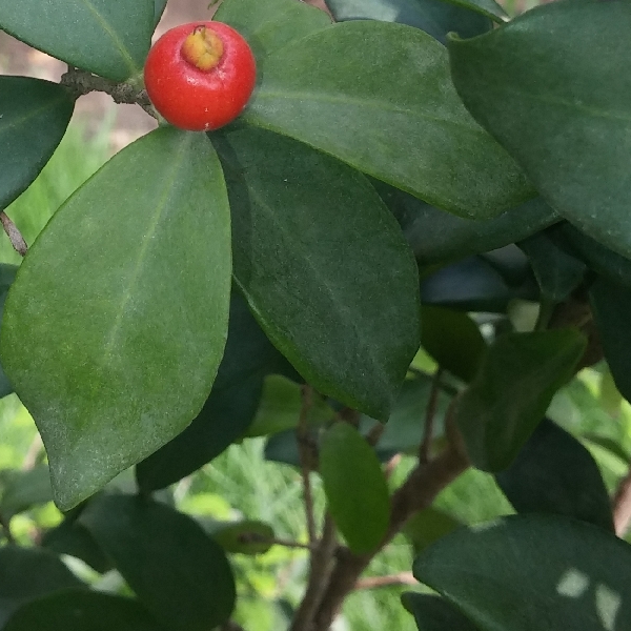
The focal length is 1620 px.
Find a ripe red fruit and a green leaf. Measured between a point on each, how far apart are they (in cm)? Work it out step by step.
Ripe red fruit: at (200, 76), depth ≈ 14.4 cm
Green leaf: at (124, 308), depth ≈ 14.2 cm
Difference in the image plane ≈ 2.2 cm
Depth difference = 14.4 − 14.2 = 0.2 cm
Total distance = √(difference in the image plane² + depth difference²) = √(2.2² + 0.2²) = 2.2 cm
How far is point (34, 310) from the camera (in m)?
0.142
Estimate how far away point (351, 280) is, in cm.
15.4
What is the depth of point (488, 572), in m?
0.162
